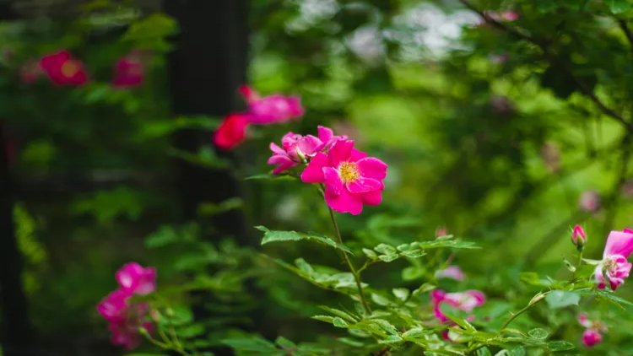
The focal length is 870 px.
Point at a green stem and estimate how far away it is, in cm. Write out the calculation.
Position in the image: (350, 264)
Endpoints: (328, 206), (369, 313)
Size in pixels = √((369 - 328)² + (313 - 206)²) = 115 px
Real size ≈ 8.3 cm
Distance from the camera = focal length × real size / size in pixels = 870 × 8.3 / 115 = 62.8 cm
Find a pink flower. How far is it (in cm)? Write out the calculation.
Position in the image: (347, 177)
Endpoints: (311, 160), (381, 193)
Size in pixels = √((381 - 311)² + (193 - 160)²) = 77 px
Real size ≈ 5.5 cm
Distance from the camera = focal length × real size / size in pixels = 870 × 5.5 / 77 = 62.1 cm
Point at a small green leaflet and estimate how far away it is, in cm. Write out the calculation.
Position in the image: (299, 237)
Endpoints: (255, 228), (353, 252)
Size in pixels = √((353 - 255)² + (252 - 228)²) = 101 px
Real size ≈ 6.7 cm
Distance from the camera = focal length × real size / size in pixels = 870 × 6.7 / 101 = 57.7 cm
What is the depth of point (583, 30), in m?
0.740
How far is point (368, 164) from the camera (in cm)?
63.6
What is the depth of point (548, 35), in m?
0.760
